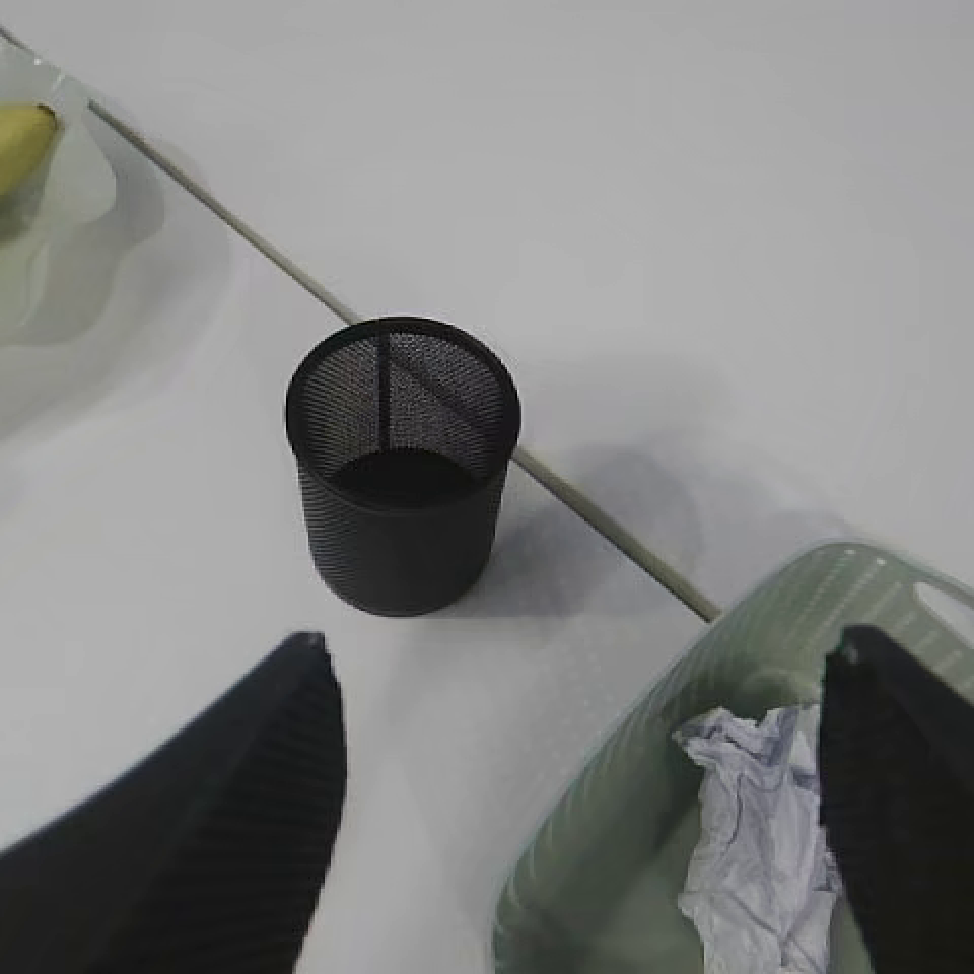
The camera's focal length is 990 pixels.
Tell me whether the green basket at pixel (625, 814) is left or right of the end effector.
right

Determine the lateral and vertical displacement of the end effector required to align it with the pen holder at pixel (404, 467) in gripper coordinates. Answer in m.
0.072 m left and 0.118 m down

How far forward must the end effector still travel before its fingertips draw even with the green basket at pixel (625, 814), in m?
0.180 m

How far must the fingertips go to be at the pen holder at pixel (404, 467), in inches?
13.1 in

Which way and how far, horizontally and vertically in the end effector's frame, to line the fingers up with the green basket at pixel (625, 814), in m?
0.020 m right and 0.203 m down

